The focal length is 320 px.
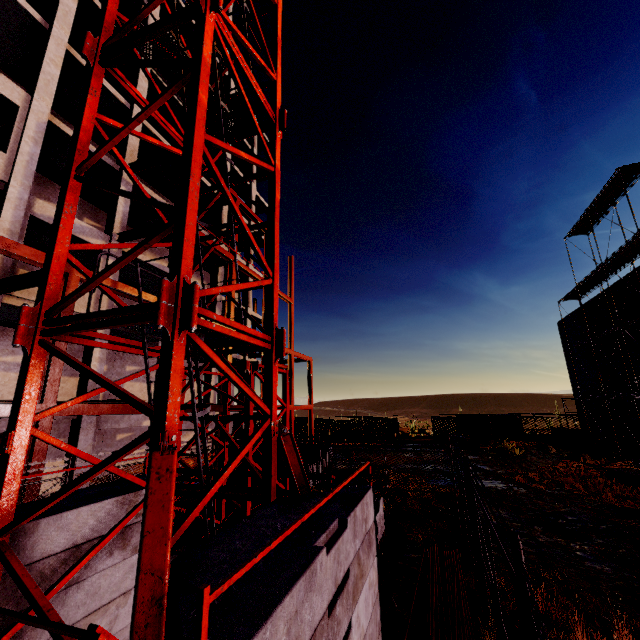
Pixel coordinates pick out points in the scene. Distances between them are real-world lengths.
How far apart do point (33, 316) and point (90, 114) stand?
140 inches

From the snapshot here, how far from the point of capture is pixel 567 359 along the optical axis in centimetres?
3206

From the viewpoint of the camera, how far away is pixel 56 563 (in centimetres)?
443

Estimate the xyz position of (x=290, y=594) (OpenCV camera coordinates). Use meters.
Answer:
(-0.22, 2.08, 2.42)

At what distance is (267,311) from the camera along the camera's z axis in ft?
19.3

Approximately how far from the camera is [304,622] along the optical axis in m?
2.59

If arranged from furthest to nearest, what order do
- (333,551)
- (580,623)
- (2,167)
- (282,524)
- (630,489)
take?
(630,489) → (2,167) → (580,623) → (282,524) → (333,551)

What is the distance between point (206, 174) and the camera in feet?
19.0

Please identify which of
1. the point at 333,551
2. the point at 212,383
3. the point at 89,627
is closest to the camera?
the point at 89,627

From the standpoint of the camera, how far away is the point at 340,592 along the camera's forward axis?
11.5 feet

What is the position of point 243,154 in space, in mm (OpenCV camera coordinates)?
(-1315, -2845, 5500)

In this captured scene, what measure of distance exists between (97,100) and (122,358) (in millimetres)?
17367

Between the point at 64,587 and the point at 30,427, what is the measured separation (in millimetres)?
2408

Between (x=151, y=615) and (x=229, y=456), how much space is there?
34.5 feet

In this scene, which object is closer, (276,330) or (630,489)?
(276,330)

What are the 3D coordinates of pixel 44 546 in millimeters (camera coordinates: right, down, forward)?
(-3716, 3055, 4316)

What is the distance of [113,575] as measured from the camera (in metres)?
5.15

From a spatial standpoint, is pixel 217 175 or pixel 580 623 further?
pixel 580 623

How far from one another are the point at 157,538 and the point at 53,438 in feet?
9.53

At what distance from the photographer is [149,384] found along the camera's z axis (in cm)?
416

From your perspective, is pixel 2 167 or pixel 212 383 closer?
pixel 2 167

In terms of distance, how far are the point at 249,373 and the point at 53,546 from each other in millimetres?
4967

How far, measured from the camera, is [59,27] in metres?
13.9
